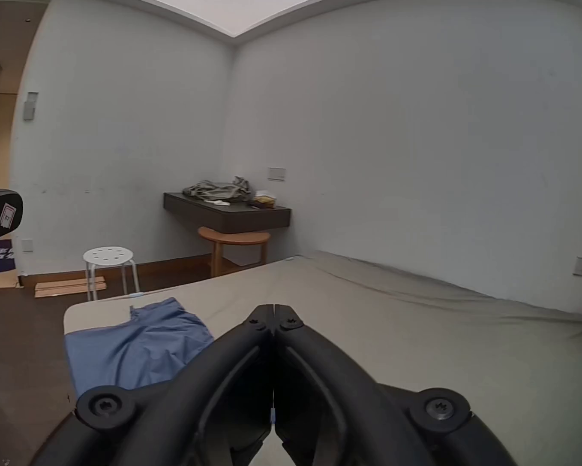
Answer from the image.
| camera depth of the spot at pixel (x=411, y=217) (m) | 1.29 |
| sensor-to-spot at pixel (x=335, y=229) distance (m) | 1.60 |
| dist the spot at pixel (x=335, y=229) to the spot at pixel (x=165, y=286) (m) | 1.43 |
| the spot at pixel (x=284, y=116) z distance from camera (m) | 1.74 |
